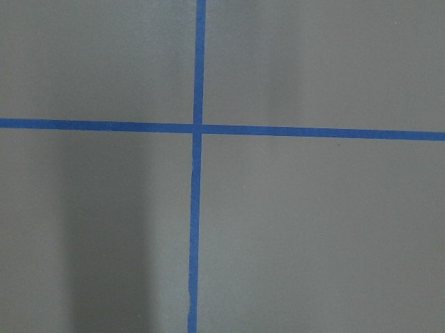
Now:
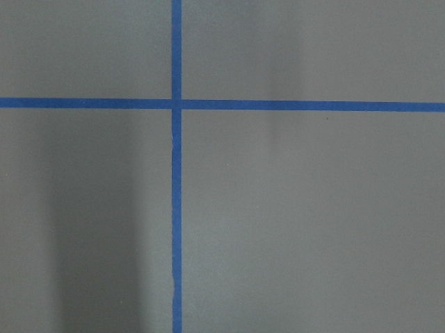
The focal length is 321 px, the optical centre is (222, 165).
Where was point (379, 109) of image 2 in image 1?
[386, 137]
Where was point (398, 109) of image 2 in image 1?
[405, 138]
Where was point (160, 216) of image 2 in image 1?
[179, 233]
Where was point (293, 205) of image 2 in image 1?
[305, 226]
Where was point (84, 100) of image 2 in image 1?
[111, 124]
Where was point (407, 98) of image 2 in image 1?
[413, 127]
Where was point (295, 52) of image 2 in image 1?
[308, 82]
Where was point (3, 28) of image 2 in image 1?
[39, 55]
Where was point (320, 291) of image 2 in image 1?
[329, 309]
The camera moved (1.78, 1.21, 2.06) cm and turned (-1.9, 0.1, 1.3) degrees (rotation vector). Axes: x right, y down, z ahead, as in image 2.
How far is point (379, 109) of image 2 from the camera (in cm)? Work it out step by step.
In image 1: (386, 137)
Lens distortion: small
Without the rotation = (386, 137) rotated by (1.9, -0.1, -1.3) degrees = (385, 123)
Disparity in y = 123 - 109 = 14 px
Pixels from centre = 123 - 165 = -42 px
Depth = (focal length * move down - pixels from centre * move ahead) / disparity = (321 * 1.21 - (-42) * 2.06) / 14 = (388.41 - (-86.52)) / 14 = 474.93 / 14 = 33.9 cm
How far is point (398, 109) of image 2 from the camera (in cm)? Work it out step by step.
In image 1: (405, 138)
Lens distortion: small
Without the rotation = (405, 138) rotated by (1.9, -0.1, -1.3) degrees = (404, 123)
Disparity in y = 123 - 109 = 14 px
Pixels from centre = 123 - 165 = -42 px
Depth = (focal length * move down - pixels from centre * move ahead) / disparity = (321 * 1.21 - (-42) * 2.06) / 14 = (388.41 - (-86.52)) / 14 = 474.93 / 14 = 33.9 cm
